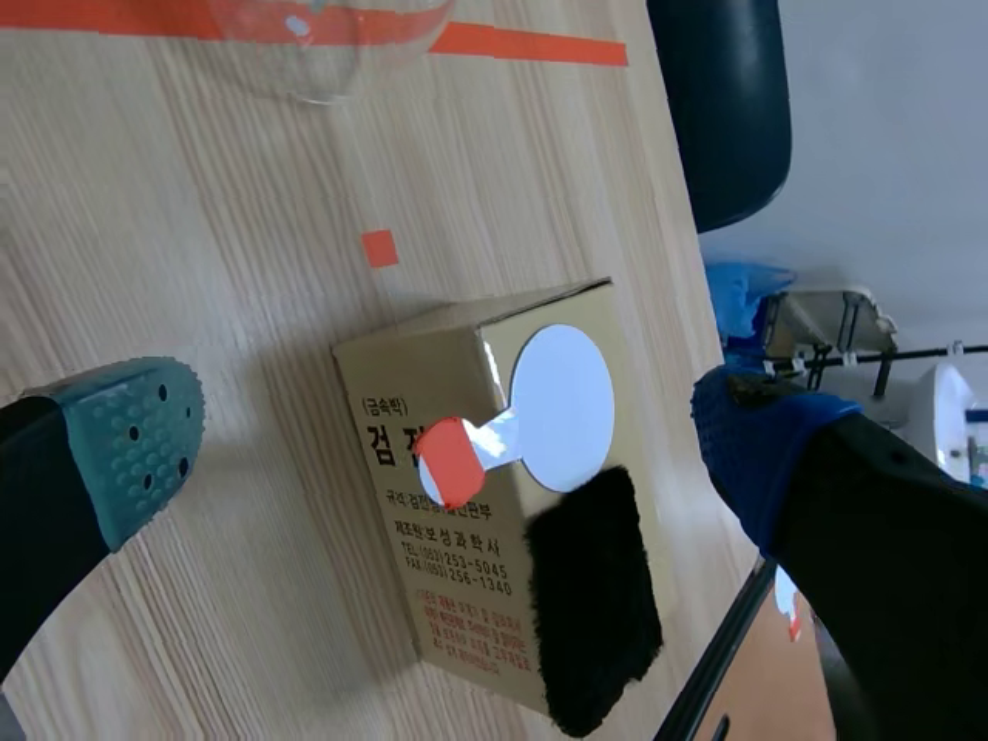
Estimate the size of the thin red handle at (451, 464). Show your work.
Physical span ≈ 3.0 cm
Endpoints: (440, 420), (462, 504)
Span in pixels = √((462 - 440)² + (504 - 420)²) = 87 px
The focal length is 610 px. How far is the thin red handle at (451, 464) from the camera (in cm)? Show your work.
Depth = focal length × physical span / span in pixels = 610 × 3.0 / 87 = 21.0 cm
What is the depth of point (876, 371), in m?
2.074
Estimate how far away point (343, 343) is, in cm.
29.1
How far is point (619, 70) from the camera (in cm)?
51.4
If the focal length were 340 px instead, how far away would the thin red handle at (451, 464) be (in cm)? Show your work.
Depth = focal length × physical span / span in pixels = 340 × 3.0 / 87 = 11.7 cm
